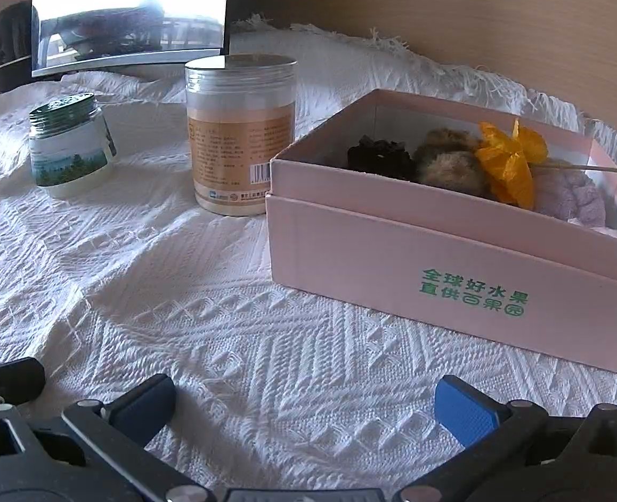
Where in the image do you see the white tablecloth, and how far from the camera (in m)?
(246,309), 0.195 m

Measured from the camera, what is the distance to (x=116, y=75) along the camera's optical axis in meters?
0.55

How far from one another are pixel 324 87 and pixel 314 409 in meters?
0.33

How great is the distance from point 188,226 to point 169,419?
0.454 ft

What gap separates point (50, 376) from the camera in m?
0.15

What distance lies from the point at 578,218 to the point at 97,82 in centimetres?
66.0

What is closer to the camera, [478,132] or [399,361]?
[399,361]

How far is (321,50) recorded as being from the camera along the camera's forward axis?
386 mm

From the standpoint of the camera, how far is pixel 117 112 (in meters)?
0.42

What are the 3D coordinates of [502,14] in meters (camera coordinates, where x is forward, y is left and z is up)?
(0.302, -0.185, 0.232)

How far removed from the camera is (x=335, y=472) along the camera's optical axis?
123mm

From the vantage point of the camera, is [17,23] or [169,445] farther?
[17,23]

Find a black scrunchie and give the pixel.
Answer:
(379, 157)

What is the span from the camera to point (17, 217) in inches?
11.11

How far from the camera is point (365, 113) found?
30.3 cm

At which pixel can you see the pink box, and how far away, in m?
(459,267), 0.161 m

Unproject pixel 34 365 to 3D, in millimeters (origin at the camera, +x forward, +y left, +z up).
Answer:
(141, 123, -48)

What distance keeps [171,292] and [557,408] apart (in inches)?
7.85

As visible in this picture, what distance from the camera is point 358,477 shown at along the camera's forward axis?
12.2 cm

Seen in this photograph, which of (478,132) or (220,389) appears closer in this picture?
(220,389)
